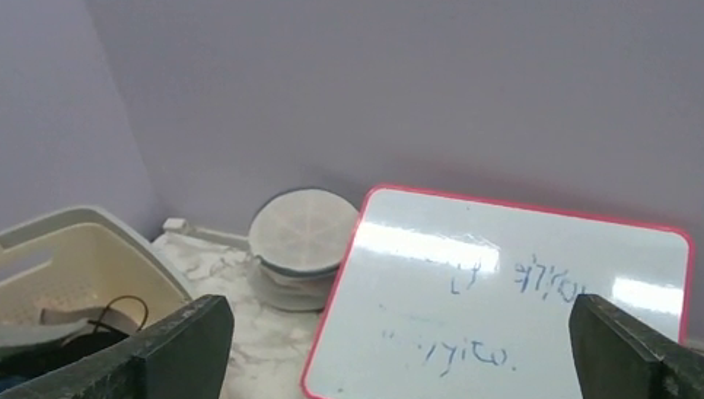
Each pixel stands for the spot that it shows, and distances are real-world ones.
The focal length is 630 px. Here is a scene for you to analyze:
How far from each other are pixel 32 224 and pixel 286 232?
1.045ft

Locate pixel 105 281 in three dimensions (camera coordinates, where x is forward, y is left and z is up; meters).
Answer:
(0.913, 0.337, -0.115)

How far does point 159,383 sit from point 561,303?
2.195 ft

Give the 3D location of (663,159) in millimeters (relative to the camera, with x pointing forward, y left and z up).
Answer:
(688, -357, 47)

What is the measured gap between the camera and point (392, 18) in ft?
2.517

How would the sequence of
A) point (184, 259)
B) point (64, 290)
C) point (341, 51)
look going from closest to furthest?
point (341, 51)
point (64, 290)
point (184, 259)

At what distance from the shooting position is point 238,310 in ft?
3.123

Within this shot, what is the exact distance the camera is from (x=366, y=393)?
72.6 centimetres

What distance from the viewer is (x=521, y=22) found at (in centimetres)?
69.1

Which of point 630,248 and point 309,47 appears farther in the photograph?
point 309,47

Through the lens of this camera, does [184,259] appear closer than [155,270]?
No

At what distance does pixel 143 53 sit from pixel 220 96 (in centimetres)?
14.2

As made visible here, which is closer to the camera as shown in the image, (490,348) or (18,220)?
(490,348)

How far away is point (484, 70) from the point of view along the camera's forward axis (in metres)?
0.744

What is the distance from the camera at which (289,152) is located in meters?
0.971

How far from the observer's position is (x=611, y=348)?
112 mm

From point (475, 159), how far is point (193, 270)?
507 mm

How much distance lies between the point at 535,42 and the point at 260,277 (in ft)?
1.623

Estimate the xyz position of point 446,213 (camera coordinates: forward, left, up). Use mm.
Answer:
(813, -124, -18)

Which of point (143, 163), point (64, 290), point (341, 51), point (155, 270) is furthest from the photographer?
point (143, 163)

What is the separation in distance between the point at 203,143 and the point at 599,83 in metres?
0.633

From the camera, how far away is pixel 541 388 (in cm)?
67.1

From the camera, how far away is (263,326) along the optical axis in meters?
0.915
